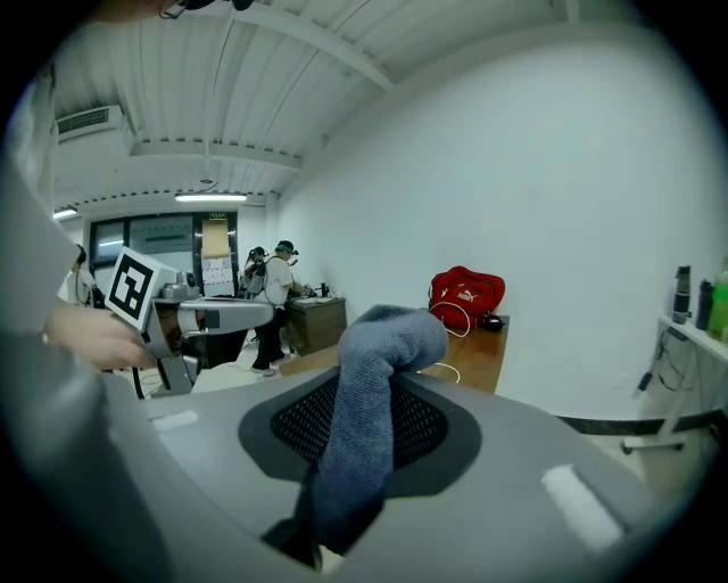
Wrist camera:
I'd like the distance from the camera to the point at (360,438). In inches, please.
3.2
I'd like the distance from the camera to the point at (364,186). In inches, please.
58.0
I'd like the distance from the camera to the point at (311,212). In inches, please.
88.6
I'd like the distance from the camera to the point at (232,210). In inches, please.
126.5
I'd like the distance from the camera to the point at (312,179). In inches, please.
85.5
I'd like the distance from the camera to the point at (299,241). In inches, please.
100.8
